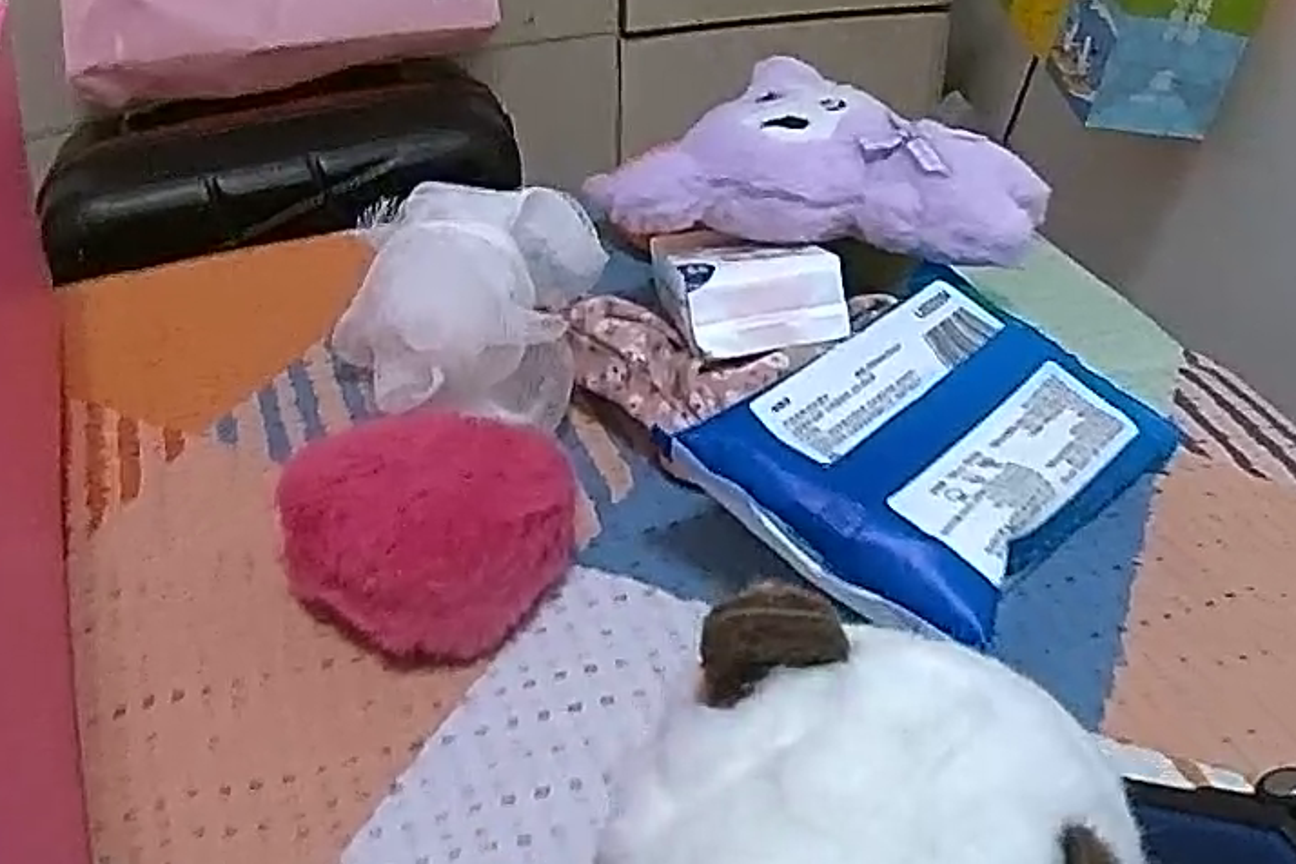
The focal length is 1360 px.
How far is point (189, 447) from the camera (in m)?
0.33
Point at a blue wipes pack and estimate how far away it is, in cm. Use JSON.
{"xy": [928, 443], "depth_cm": 30.2}
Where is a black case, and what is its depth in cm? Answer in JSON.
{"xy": [274, 180], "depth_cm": 82.1}
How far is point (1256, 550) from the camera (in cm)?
33.7
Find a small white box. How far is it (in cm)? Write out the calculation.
Location: (746, 293)
Endpoints: (663, 302), (841, 280)
Span in pixels = sqrt((841 - 663)^2 + (302 - 280)^2) = 179 px
Actual span: about 4.6 cm
Depth = focal length * actual span / span in pixels = 1360 * 4.6 / 179 = 34.9 cm
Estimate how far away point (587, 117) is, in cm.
113.9
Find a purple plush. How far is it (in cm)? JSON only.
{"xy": [819, 162], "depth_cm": 35.2}
